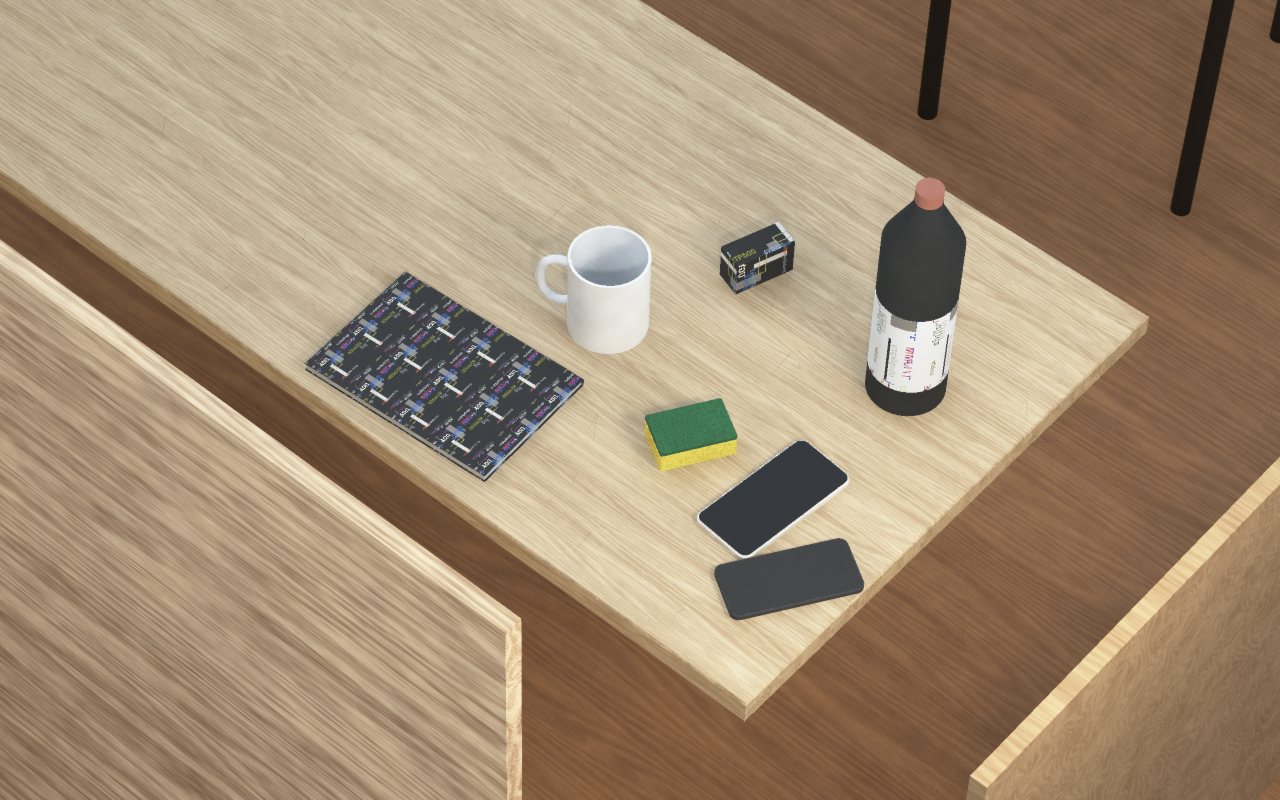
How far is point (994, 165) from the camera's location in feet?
16.045

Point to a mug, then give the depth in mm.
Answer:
(604, 288), 3767 mm

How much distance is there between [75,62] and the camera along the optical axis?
411.2cm

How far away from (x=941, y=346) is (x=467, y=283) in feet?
1.782

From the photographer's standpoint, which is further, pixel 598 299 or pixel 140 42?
pixel 140 42

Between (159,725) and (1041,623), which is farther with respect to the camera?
(1041,623)

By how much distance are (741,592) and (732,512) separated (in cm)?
10.4

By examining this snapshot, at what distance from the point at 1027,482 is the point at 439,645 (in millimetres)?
1606

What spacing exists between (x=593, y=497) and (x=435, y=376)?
0.230 metres

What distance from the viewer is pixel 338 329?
152.06 inches

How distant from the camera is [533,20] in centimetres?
417.4

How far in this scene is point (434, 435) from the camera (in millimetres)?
3757

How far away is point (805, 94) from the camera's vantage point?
4969 mm

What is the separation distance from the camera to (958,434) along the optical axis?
12.430 ft

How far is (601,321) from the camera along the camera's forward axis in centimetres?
380.8

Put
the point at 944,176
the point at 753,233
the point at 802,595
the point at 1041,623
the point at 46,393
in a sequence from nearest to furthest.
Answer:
1. the point at 46,393
2. the point at 802,595
3. the point at 753,233
4. the point at 1041,623
5. the point at 944,176

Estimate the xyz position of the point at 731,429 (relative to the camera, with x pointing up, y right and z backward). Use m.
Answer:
(-0.031, 0.097, -3.745)

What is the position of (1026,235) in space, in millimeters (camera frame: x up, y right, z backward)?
(223, 524, -4809)
